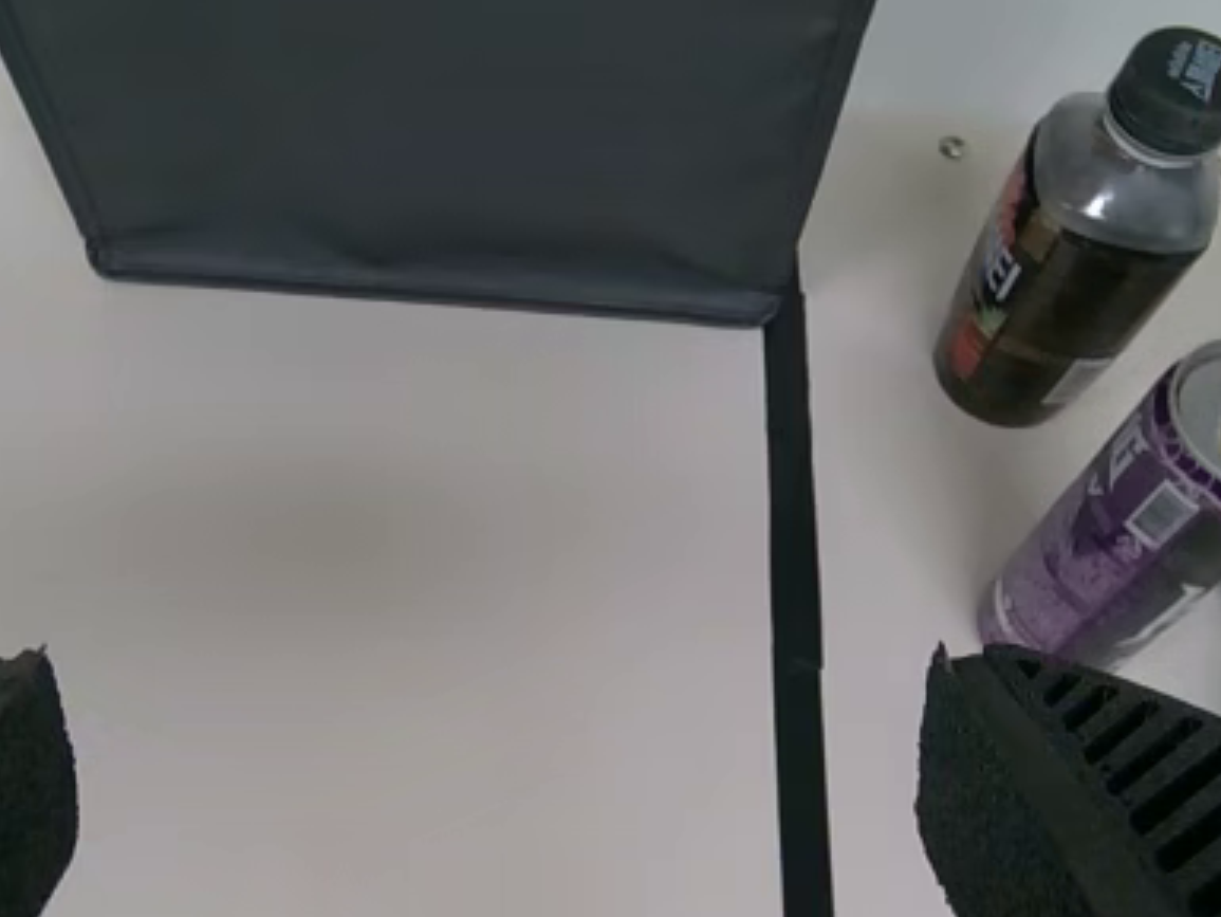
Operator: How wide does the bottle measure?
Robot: 7.1 centimetres
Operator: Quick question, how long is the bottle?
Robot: 16.7 centimetres
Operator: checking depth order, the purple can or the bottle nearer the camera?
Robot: the purple can
